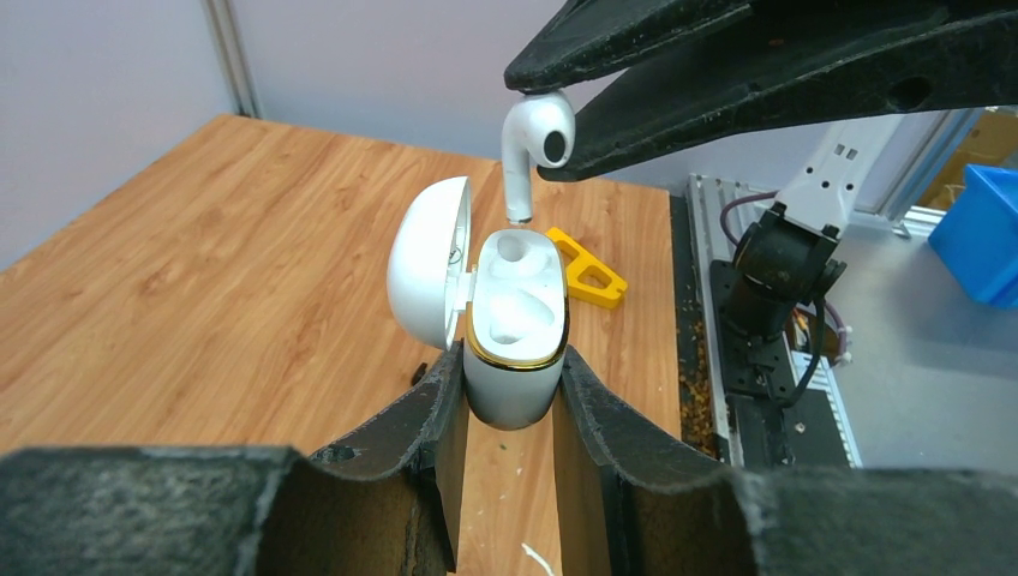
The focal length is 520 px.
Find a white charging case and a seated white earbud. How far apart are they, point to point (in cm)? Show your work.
White charging case: at (510, 293), depth ≈ 11.4 cm
Seated white earbud: at (539, 126), depth ≈ 10.2 cm
Gap across the image ≈ 3.3 cm
Depth gap = 11.4 - 10.2 = 1.2 cm
Total distance = √(gap across the image² + depth gap²) = √(3.3² + 1.2²) = 3.5 cm
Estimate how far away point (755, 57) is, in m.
0.113
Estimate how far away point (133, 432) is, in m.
0.423
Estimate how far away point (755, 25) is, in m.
0.119
